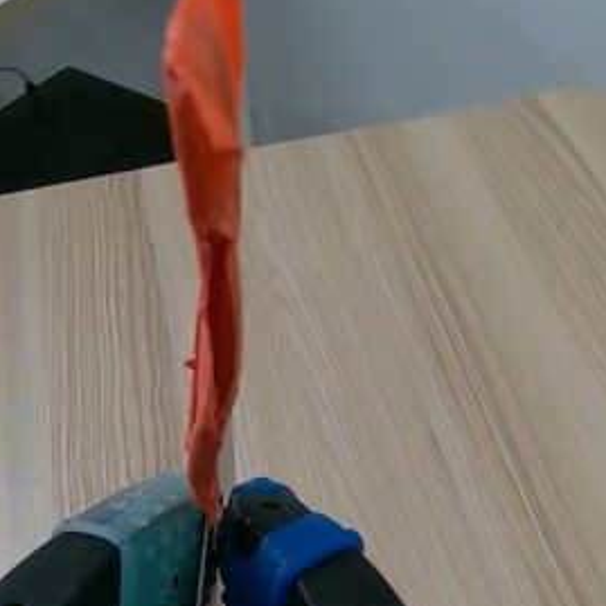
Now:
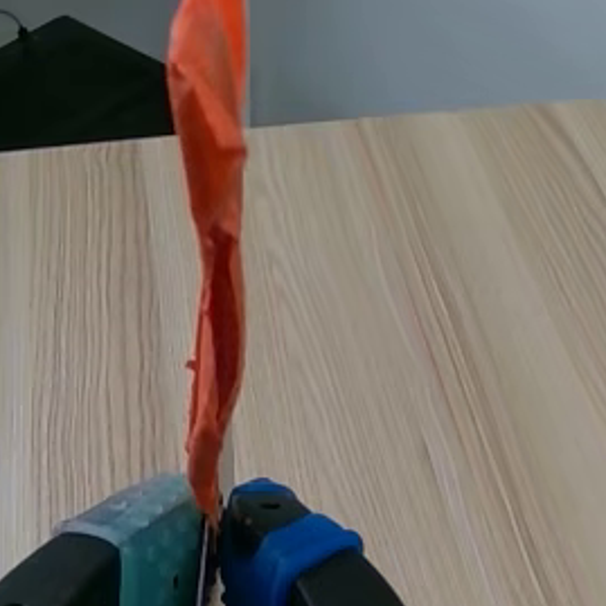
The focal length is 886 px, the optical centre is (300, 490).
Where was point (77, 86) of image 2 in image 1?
[85, 132]
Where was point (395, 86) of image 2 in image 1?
[392, 102]
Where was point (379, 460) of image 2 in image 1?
[389, 451]
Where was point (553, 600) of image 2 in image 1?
[569, 572]
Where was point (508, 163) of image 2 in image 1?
[498, 157]
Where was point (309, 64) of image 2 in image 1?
[308, 89]
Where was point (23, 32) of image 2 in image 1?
[30, 87]
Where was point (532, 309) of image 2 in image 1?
[531, 294]
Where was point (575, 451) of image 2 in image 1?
[583, 427]
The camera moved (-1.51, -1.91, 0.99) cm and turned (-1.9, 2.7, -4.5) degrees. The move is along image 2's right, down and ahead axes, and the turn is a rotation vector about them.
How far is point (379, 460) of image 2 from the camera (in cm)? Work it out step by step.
Same point in image 1: (389, 451)
Lens distortion: small
Corrected for the turn = (389, 451) rotated by (1.9, -2.7, 4.5) degrees = (351, 427)
Disparity in y = 427 - 460 = -33 px
Pixels from centre = 427 - 490 = -63 px
Depth = (focal length × move down - pixels from centre × move ahead) / disparity = (886 × (-1.91) - (-63) × 0.99) / (-33) = (-1692.26 - (-62.37)) / (-33) = -1629.89 / (-33) = 49.4 cm
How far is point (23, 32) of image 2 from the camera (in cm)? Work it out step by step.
Same point in image 1: (30, 87)
Lens distortion: too large to triangulate
Estimated depth ≈ 137.7 cm
